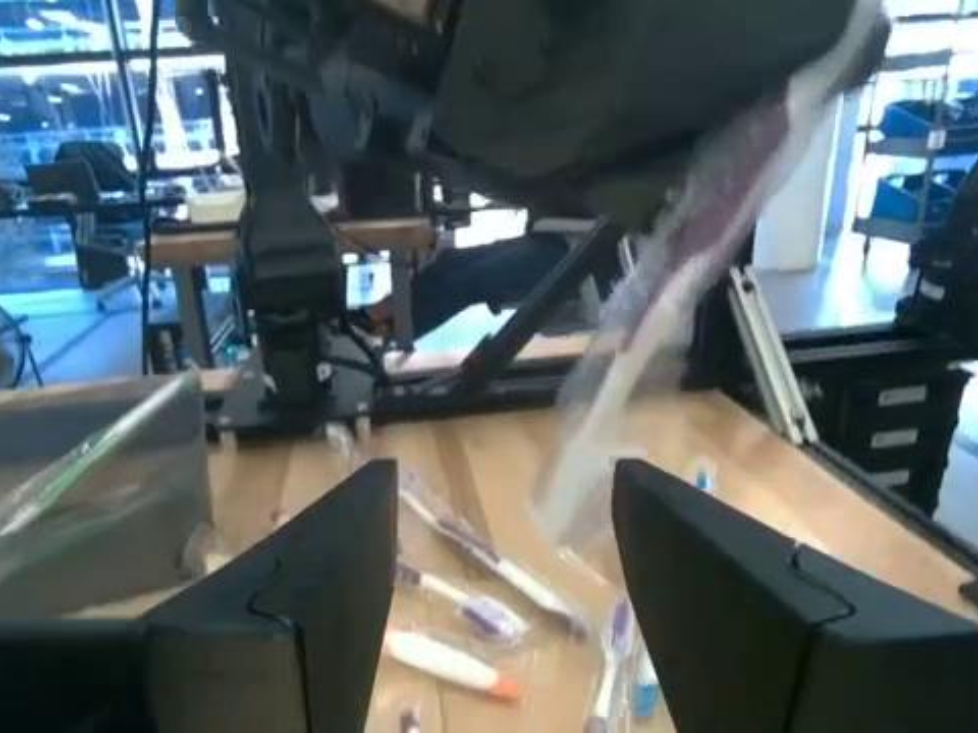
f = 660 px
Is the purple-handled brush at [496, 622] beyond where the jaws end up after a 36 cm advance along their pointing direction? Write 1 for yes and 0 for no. 0
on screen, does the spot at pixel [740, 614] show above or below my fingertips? The spot at pixel [740, 614] appears below the fingertips in the frame.
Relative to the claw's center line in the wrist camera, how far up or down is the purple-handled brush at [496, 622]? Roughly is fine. Go 16 cm down.
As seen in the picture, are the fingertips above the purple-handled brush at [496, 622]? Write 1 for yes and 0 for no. 1.
